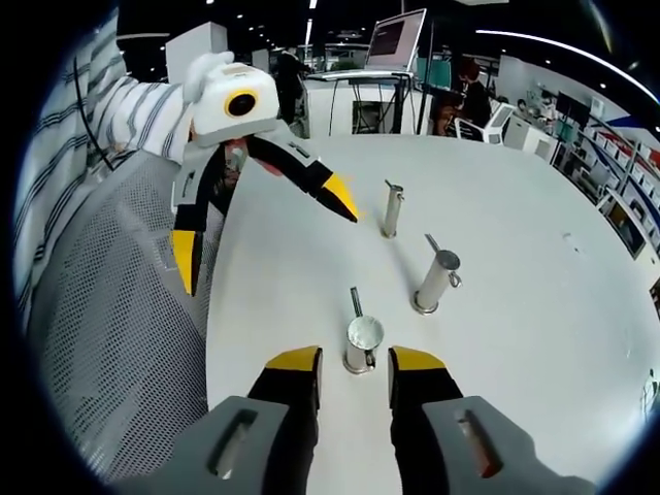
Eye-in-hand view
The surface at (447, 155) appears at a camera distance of 443 mm.
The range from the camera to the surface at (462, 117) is 1599 mm.
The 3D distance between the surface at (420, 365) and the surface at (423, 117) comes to 2082 mm.
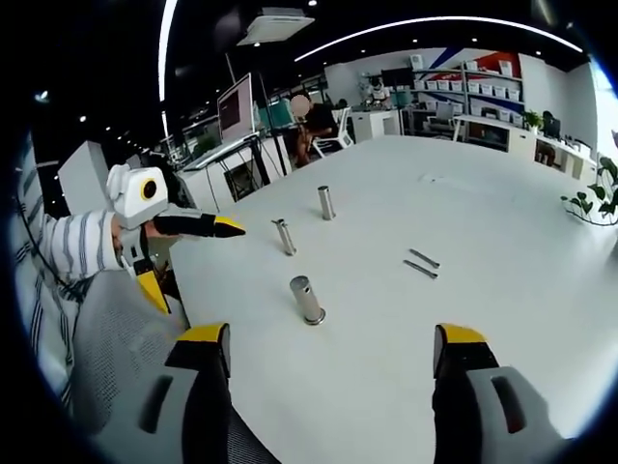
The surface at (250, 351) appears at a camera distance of 203 mm.
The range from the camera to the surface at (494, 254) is 228 mm.
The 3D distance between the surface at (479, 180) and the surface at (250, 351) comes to 626 mm.
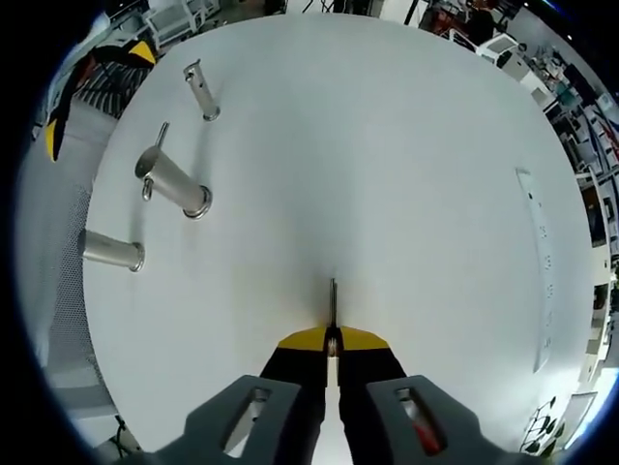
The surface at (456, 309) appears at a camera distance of 136 mm.
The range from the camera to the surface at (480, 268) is 144 mm.
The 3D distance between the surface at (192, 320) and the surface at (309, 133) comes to 177 mm.
